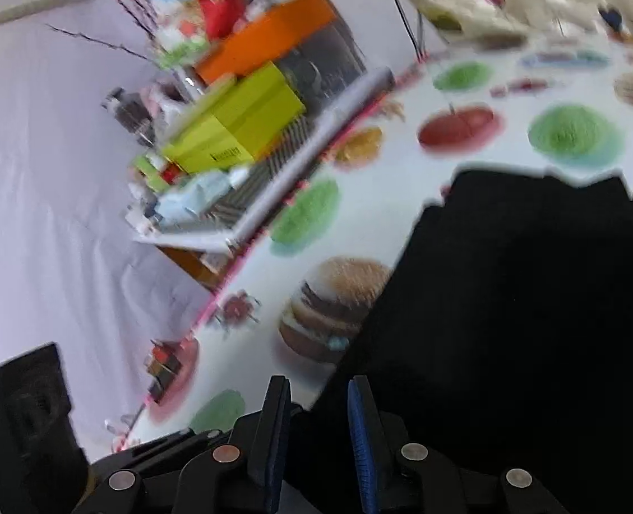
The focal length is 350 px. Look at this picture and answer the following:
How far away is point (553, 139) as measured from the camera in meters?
0.22

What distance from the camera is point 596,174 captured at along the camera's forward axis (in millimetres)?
172

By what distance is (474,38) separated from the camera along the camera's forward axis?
16.87 inches

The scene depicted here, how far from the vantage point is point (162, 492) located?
5.9 cm

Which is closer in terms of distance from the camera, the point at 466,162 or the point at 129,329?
the point at 466,162

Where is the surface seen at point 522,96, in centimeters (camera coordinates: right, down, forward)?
(20.7, -17.2, 27.9)

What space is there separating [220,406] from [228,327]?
0.262 ft

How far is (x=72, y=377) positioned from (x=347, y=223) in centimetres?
106.7

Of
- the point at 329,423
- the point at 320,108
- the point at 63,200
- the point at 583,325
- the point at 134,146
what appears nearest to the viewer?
the point at 583,325

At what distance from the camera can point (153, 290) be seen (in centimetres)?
103.3

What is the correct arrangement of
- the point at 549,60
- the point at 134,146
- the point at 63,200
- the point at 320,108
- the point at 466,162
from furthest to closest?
1. the point at 134,146
2. the point at 63,200
3. the point at 320,108
4. the point at 549,60
5. the point at 466,162

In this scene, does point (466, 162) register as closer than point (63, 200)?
Yes

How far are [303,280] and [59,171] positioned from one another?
0.97 metres

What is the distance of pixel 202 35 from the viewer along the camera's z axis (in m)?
0.51

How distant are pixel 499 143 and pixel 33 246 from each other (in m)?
1.13

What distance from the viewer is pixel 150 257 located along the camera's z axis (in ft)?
3.36

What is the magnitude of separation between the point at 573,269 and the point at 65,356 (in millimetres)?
1200

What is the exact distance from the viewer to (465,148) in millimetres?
273

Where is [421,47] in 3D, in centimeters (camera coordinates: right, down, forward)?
(19.5, -40.3, 54.5)

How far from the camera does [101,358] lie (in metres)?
0.92

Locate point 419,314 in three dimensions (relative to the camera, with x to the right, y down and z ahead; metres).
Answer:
(0.054, 0.029, 0.172)

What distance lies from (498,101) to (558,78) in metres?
0.09

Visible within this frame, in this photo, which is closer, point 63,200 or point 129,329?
point 63,200
